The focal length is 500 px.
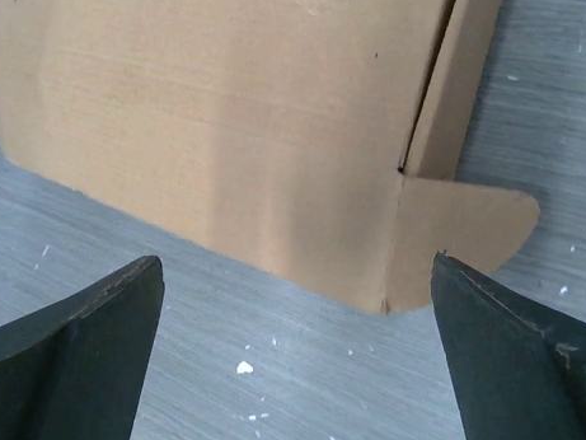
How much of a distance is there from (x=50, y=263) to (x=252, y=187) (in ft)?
0.77

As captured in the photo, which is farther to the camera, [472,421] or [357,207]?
[357,207]

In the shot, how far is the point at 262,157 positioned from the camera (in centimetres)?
19.7

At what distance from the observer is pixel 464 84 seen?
0.615 feet

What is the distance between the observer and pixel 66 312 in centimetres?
10.2

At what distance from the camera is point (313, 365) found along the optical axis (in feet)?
0.86

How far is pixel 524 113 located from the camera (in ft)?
0.68

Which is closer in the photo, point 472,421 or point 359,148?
point 472,421

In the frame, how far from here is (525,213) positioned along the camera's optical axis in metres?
0.20

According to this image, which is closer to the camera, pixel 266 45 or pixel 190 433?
pixel 266 45

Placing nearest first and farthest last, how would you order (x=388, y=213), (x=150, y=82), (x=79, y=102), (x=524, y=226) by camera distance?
(x=388, y=213), (x=524, y=226), (x=150, y=82), (x=79, y=102)

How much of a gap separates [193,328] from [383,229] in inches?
6.57

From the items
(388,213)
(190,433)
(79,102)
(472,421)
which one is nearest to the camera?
(472,421)

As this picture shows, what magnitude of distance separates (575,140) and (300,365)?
6.69 inches

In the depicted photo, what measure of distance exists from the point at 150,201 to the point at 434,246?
0.13 meters

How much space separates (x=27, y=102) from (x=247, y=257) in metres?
0.16

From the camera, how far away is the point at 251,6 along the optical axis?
0.19m

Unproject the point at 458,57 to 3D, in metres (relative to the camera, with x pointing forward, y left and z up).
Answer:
(0.170, -0.057, 0.056)

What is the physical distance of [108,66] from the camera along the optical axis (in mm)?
233

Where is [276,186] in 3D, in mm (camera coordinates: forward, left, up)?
(196, 6, 13)

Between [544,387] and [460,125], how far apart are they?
139 millimetres

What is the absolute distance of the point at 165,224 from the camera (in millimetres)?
229

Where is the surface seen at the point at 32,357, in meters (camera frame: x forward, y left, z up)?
(0.081, 0.042, -0.022)
